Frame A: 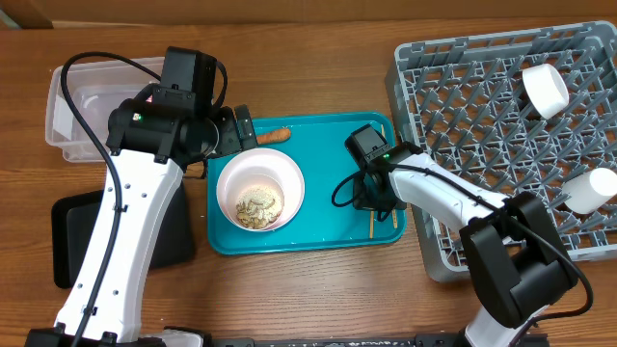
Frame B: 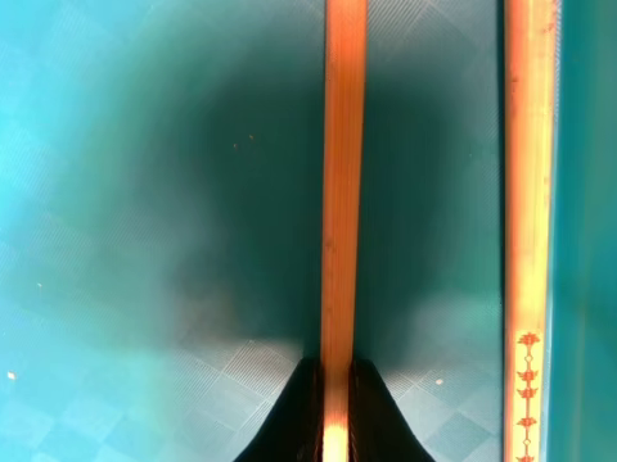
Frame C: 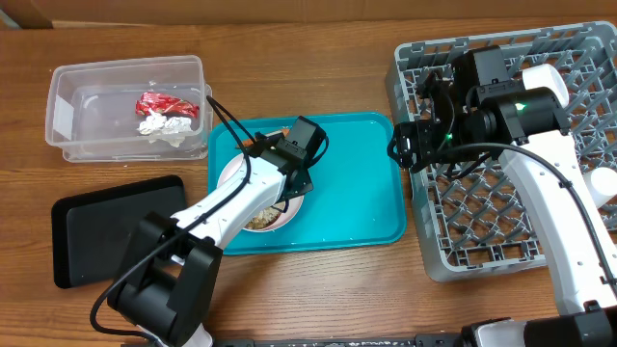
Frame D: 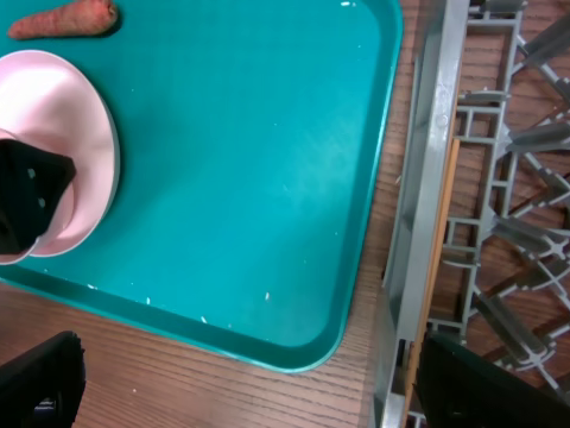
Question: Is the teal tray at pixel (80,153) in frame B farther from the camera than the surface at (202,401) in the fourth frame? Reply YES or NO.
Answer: NO

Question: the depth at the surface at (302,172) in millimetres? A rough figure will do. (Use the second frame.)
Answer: about 83 mm

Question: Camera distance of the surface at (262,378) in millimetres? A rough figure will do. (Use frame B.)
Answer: about 99 mm

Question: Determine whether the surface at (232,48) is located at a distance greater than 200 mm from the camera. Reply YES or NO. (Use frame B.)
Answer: NO

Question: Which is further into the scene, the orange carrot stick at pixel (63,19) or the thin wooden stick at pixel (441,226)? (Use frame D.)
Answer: the orange carrot stick

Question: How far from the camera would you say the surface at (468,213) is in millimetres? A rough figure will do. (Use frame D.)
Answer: about 274 mm

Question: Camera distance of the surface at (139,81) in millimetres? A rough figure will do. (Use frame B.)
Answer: about 81 mm

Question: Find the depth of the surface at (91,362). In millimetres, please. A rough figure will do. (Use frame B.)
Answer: about 101 mm

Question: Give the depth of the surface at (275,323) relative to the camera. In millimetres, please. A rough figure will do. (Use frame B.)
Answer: about 94 mm

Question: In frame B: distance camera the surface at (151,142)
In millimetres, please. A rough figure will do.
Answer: about 84 mm

